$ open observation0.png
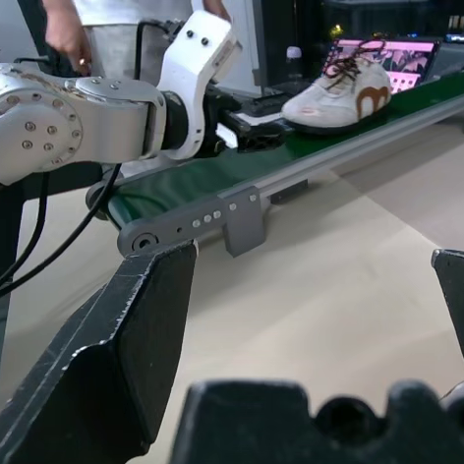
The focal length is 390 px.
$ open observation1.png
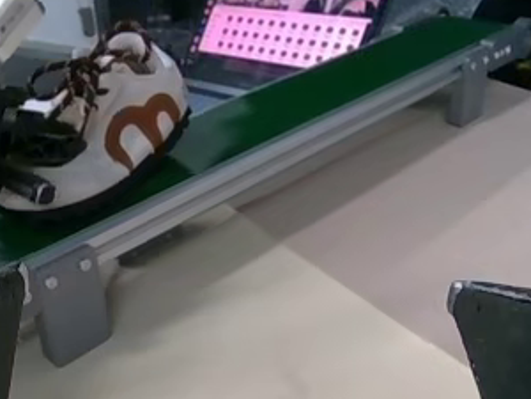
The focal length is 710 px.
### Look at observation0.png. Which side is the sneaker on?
right

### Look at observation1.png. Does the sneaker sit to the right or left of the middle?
left

